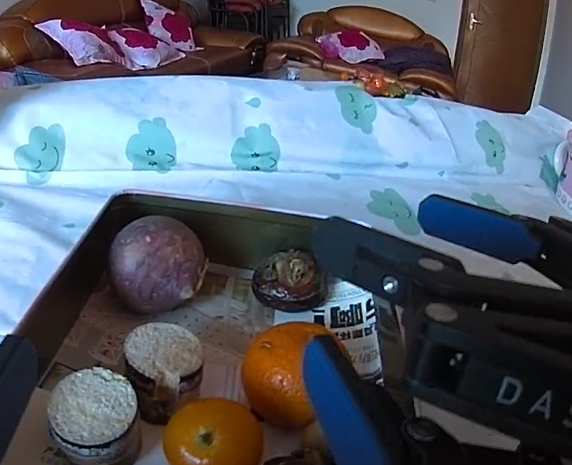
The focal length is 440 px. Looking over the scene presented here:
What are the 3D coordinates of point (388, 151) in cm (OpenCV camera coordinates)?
(10.5, -7.8, 42.5)

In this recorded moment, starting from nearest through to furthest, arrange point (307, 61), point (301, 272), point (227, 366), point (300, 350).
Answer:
point (300, 350) → point (227, 366) → point (301, 272) → point (307, 61)

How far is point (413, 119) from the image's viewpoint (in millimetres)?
449

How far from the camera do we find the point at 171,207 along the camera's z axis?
0.787 feet

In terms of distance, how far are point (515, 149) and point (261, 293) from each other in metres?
0.416

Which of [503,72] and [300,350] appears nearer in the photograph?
[300,350]

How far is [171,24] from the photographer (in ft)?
9.056

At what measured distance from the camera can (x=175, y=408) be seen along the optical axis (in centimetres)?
15.7

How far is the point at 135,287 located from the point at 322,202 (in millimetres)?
198

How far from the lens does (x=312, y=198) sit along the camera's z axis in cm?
35.9

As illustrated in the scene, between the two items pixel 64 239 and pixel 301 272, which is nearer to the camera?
pixel 301 272

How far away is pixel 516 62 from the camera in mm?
3607

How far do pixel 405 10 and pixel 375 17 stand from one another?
1.507 feet

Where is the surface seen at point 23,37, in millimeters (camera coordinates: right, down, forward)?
(-1301, -1036, 1801)

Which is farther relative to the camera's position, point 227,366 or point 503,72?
point 503,72

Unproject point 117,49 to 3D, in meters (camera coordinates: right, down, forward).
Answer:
(-0.871, -1.007, 2.104)

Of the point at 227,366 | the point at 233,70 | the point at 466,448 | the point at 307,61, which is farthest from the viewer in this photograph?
the point at 307,61

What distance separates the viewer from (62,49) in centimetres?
190.5

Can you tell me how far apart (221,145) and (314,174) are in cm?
8.7

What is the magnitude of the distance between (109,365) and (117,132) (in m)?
0.233

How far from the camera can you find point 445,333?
0.082 meters

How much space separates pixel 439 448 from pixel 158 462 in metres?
0.118

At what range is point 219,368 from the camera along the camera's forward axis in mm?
198
